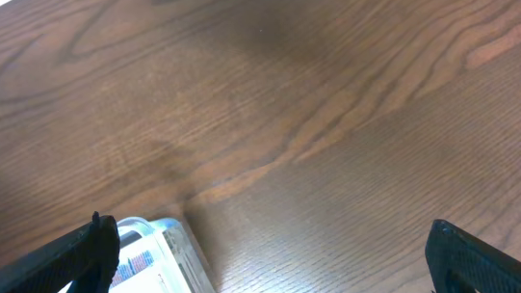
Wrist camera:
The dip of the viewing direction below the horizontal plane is 83 degrees.
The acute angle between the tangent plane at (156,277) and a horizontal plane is 3 degrees.
